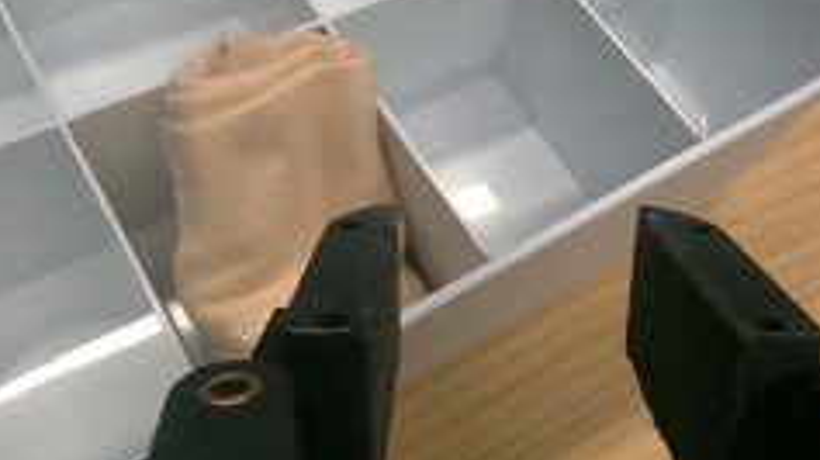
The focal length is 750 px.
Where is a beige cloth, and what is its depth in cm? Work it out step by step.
Pixel: (271, 129)
Edge pixels: (179, 201), (390, 185)
Apparent size = √((390 − 179)² + (201 − 185)²) = 212 px
Physical size ≈ 4.7 cm
Distance from the camera = focal length × physical size / apparent size = 750 × 4.7 / 212 = 16.6 cm
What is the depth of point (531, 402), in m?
0.20
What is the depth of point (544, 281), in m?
0.18
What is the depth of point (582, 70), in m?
0.20
